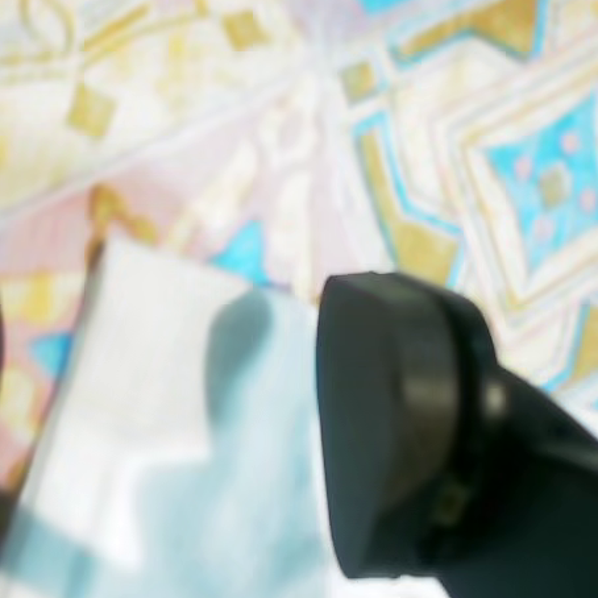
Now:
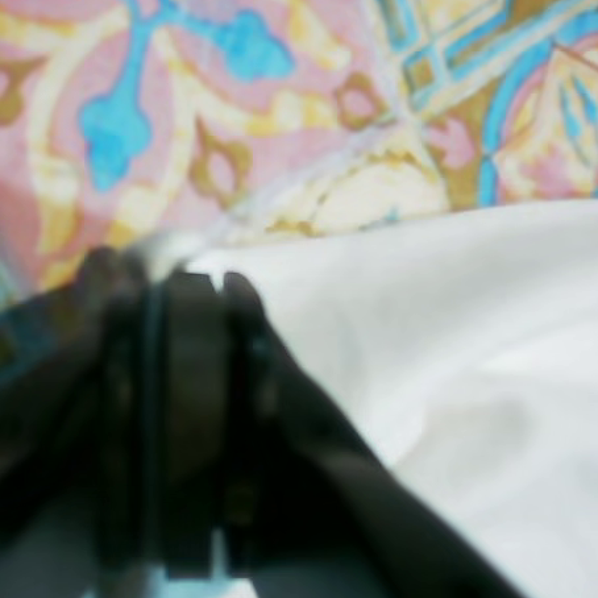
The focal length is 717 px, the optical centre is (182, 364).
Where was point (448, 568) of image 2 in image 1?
on the gripper
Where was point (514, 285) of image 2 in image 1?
out of view
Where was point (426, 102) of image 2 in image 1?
hidden
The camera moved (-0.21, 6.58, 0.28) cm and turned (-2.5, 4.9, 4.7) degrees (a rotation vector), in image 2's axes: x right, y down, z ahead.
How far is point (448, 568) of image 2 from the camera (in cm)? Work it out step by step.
Same point in image 1: it moves with the camera, so can't triangulate
Depth by eye ≈ 6.7 cm
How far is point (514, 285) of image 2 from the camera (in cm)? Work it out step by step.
Same point in image 1: out of view, so can't triangulate
Depth by eye ≈ 15.0 cm
